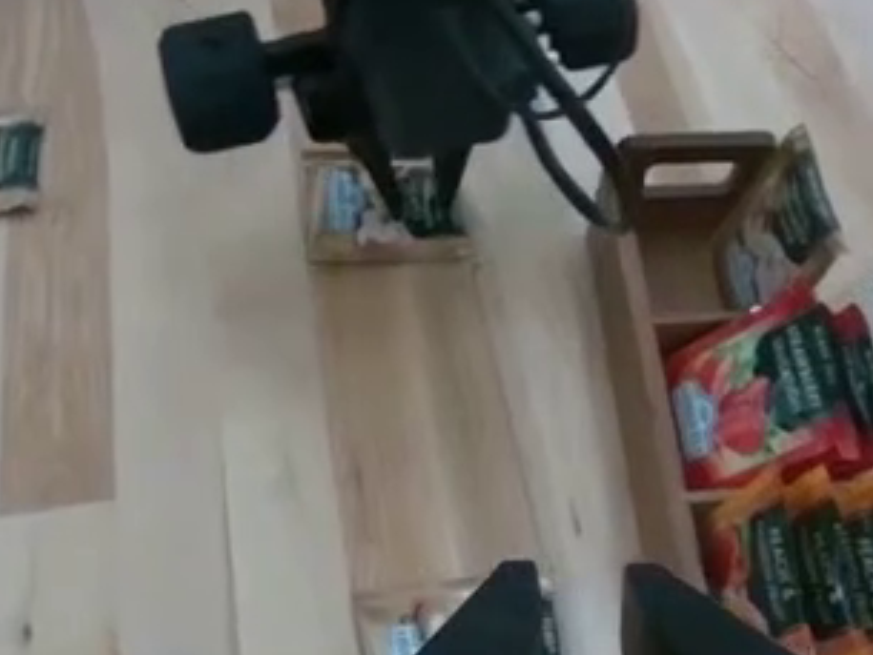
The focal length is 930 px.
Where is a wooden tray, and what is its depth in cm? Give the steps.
Location: (682, 215)
Endpoints: (635, 508), (690, 135)
Apparent size = sqrt((690 - 635)^2 + (508 - 135)^2) = 377 px
True size ≈ 15.8 cm
Depth = focal length * true size / apparent size = 930 * 15.8 / 377 = 39.0 cm
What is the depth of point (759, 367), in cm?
34.6
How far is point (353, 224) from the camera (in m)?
0.438
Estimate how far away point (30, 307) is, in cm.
40.9
